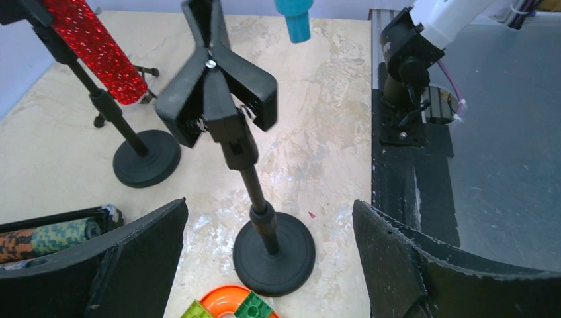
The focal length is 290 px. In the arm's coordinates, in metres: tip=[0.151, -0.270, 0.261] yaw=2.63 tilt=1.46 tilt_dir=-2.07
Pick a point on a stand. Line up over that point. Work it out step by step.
Stand: at (273, 258)
Where the gripper would land: (294, 297)
Error right in the picture ~ -0.025 m
Error up in the picture ~ 0.042 m
Picture right, in the arm's axes = (cos(yaw), sin(yaw)) = (cos(2.63), sin(2.63)) = (-0.872, 0.490)
Picture up, in the arm's axes = (-sin(yaw), cos(yaw)) = (-0.490, -0.872)
Move = error right * picture right + error up * picture up = -0.025 * (-0.872, 0.490) + 0.042 * (-0.490, -0.872) = (0.001, -0.049) m
New position = tip + move = (0.151, -0.270) + (0.001, -0.049) = (0.152, -0.319) m
Distance to move = sqrt(0.001**2 + (-0.049)**2) = 0.049 m
Lined up before moving (within 0.02 m)? 0.049 >= 0.02, so no
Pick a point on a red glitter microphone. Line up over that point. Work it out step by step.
Red glitter microphone: at (77, 24)
Where the gripper would land: (294, 297)
Error right in the picture ~ -0.184 m
Error up in the picture ~ 0.186 m
Picture right, in the arm's axes = (cos(yaw), sin(yaw)) = (cos(2.63), sin(2.63)) = (-0.872, 0.490)
Picture up, in the arm's axes = (-sin(yaw), cos(yaw)) = (-0.490, -0.872)
Move = error right * picture right + error up * picture up = -0.184 * (-0.872, 0.490) + 0.186 * (-0.490, -0.872) = (0.069, -0.252) m
New position = tip + move = (0.151, -0.270) + (0.069, -0.252) = (0.220, -0.522) m
Distance to move = sqrt(0.069**2 + (-0.252)**2) = 0.261 m
Lined up before moving (within 0.02 m)? 0.261 >= 0.02, so no
